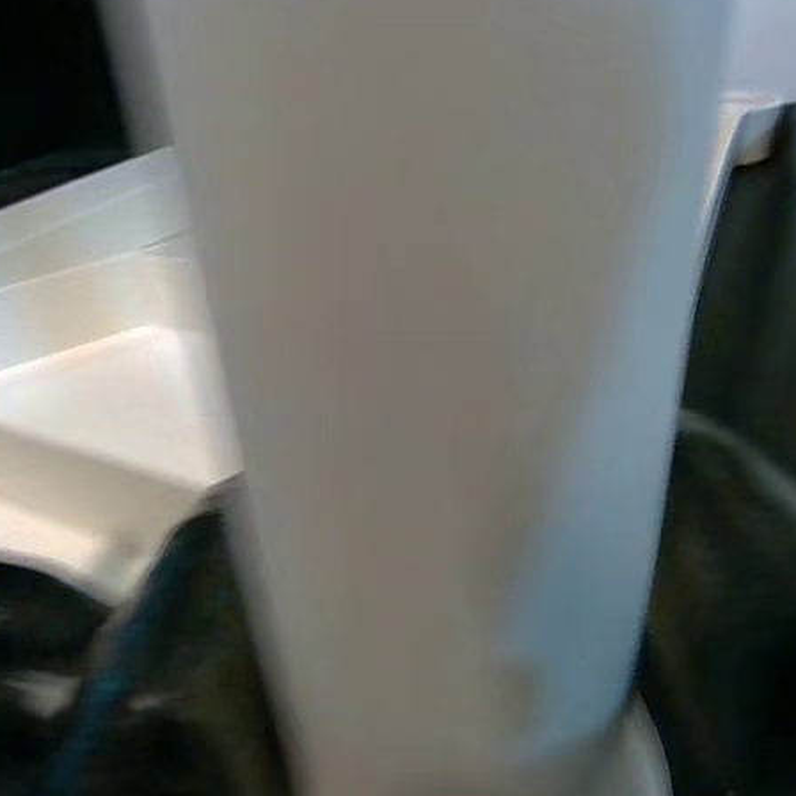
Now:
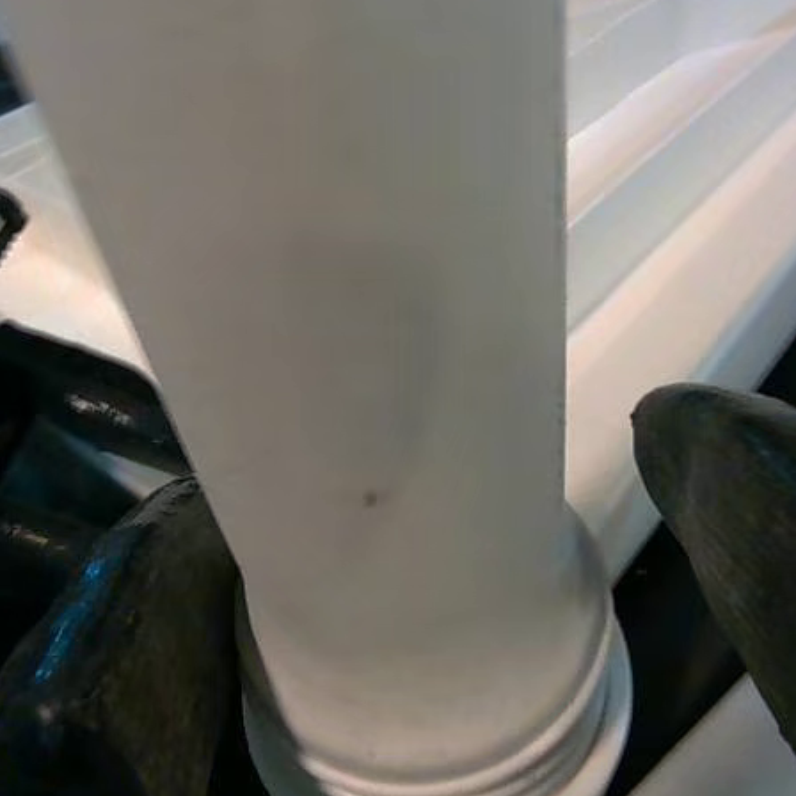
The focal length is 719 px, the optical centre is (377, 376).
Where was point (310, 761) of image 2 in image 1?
out of view
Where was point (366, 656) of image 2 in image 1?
out of view
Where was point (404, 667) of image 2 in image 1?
out of view
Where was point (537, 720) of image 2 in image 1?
out of view
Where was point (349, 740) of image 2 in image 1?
out of view
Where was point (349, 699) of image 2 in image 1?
out of view
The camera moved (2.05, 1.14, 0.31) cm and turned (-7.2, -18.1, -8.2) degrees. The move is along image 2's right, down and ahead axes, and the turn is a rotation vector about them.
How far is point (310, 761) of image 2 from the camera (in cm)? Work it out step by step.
Match in image 1: out of view, so can't triangulate
Estimated depth ≈ 7.7 cm
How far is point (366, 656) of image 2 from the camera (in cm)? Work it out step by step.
Match in image 1: out of view, so can't triangulate
Estimated depth ≈ 7.1 cm
